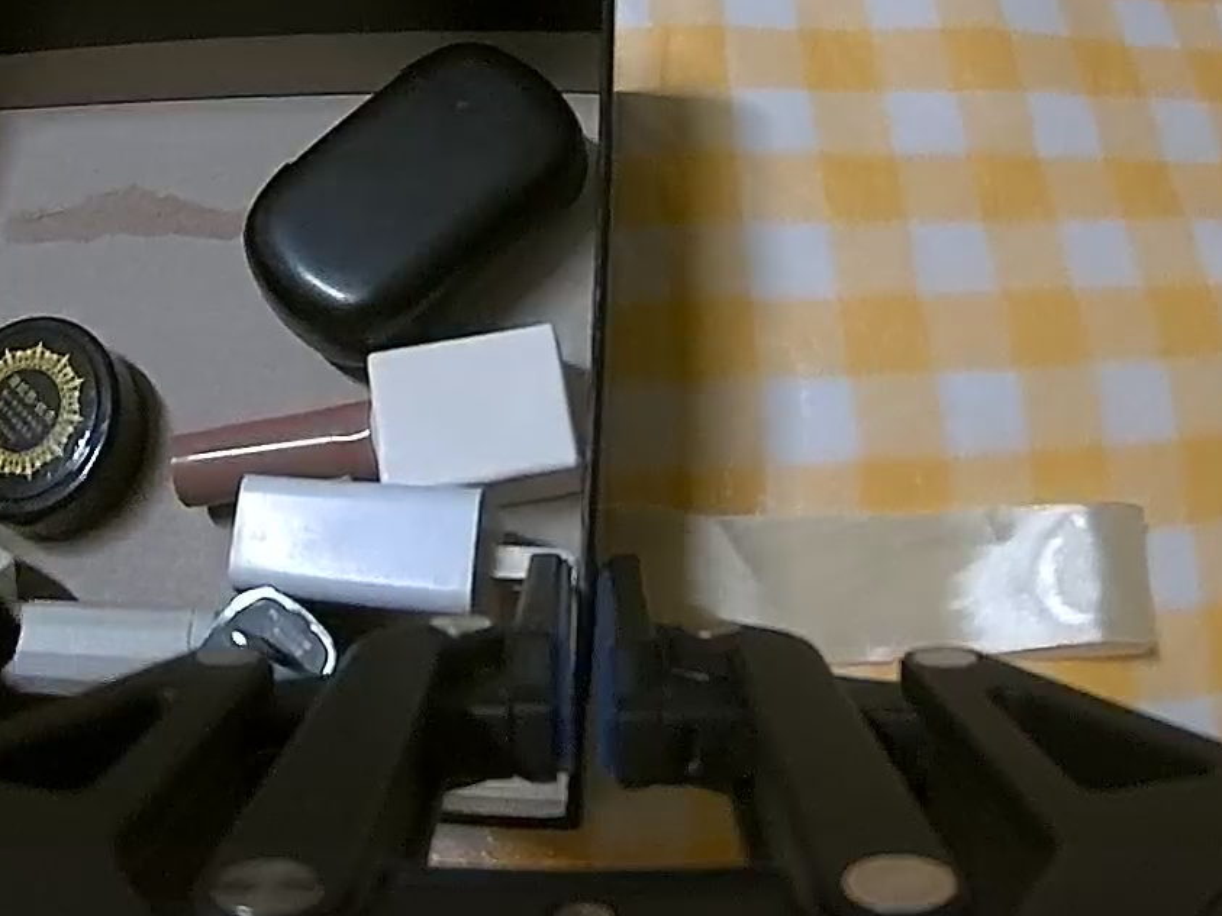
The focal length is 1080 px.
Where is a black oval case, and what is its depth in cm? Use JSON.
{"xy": [415, 209], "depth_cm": 22.2}
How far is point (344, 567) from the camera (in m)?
0.18
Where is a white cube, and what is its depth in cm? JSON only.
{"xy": [470, 405], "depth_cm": 21.2}
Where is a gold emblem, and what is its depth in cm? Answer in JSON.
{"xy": [34, 425], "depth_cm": 21.5}
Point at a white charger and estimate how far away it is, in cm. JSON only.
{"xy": [360, 542], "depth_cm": 18.6}
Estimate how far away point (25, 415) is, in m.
0.22
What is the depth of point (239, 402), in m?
0.24
